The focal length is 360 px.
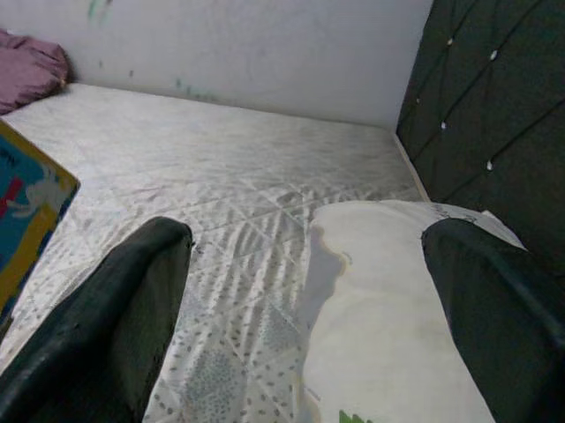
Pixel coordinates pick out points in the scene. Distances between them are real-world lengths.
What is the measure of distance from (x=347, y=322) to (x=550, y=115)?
426 millimetres

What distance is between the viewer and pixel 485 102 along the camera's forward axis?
695 mm

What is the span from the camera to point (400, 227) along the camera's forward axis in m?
0.493

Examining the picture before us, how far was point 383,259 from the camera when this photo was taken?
44.1 centimetres

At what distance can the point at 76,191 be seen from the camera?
32.8 cm

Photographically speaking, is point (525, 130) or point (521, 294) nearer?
point (521, 294)

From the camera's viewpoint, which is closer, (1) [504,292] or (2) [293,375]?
(1) [504,292]

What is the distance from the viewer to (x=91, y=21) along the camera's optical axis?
129.3 cm

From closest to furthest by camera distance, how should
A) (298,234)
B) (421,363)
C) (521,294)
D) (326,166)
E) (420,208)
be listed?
(521,294) < (421,363) < (420,208) < (298,234) < (326,166)

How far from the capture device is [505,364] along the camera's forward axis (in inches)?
2.77

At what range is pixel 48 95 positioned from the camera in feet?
4.016

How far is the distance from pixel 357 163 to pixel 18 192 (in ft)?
2.836

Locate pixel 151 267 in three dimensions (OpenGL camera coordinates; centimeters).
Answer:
(-2.6, -1.2, -7.2)

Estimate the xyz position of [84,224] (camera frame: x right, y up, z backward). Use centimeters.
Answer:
(-36.7, -3.0, -66.8)

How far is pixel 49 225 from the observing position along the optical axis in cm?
30.0

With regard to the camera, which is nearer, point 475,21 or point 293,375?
point 293,375

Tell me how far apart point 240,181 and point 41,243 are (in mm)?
594

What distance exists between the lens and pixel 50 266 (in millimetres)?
571

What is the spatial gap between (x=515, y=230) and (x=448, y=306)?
557 mm

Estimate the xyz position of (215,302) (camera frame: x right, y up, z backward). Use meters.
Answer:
(-0.101, -0.145, -0.550)

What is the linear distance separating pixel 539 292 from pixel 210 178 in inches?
32.82

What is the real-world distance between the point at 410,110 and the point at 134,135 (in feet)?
2.787

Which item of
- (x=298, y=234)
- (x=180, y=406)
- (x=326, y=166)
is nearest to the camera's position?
(x=180, y=406)
